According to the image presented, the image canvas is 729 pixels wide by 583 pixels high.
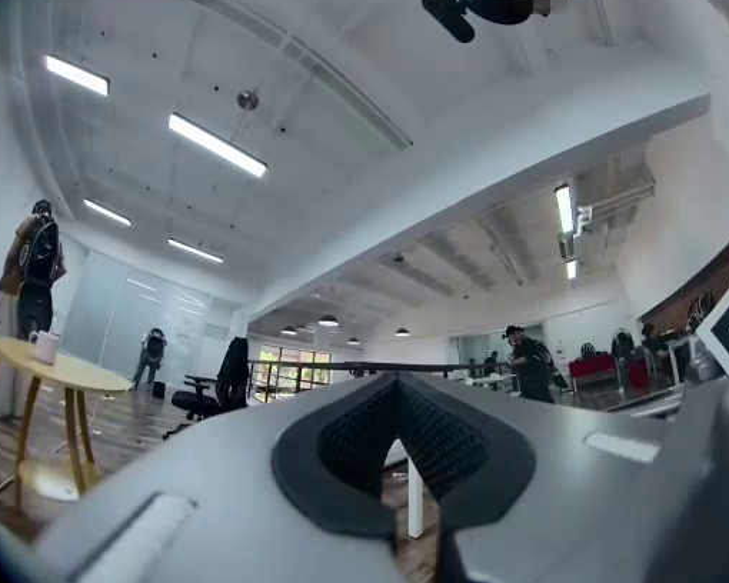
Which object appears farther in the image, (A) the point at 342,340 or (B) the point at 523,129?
(A) the point at 342,340

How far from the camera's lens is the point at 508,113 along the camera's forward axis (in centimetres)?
358.9

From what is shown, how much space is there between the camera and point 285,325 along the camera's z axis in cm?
2037.8

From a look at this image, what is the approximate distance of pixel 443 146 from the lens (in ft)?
16.728

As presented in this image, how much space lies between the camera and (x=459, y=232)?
36.979 feet

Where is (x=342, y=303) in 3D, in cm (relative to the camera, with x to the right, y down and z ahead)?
(-210.4, 116.1, 2060.3)

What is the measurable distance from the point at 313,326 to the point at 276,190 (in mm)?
13882

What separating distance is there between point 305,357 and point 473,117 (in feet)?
65.175

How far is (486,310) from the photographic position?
55.241 ft

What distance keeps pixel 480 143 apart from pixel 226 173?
1093.7 centimetres

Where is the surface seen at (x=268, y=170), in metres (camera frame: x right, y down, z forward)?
(-4.565, -5.361, 8.765)

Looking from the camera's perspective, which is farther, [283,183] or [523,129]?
[283,183]

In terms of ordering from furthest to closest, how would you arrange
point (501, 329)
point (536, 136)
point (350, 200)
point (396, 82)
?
point (501, 329), point (350, 200), point (396, 82), point (536, 136)

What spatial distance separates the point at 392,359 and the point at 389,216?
17443mm

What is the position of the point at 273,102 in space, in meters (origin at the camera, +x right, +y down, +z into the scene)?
(-3.479, -6.475, 5.839)

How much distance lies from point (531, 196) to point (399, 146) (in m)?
6.473

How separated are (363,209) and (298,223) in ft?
20.059

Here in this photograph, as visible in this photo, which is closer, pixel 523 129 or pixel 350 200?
pixel 523 129

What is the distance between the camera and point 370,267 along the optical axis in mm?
15775

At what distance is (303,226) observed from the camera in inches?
470.20

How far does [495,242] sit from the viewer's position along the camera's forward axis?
1055.9cm

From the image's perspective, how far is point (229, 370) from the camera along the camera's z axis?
19.046 feet

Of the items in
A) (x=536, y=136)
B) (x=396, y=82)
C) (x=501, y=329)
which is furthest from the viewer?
(x=501, y=329)
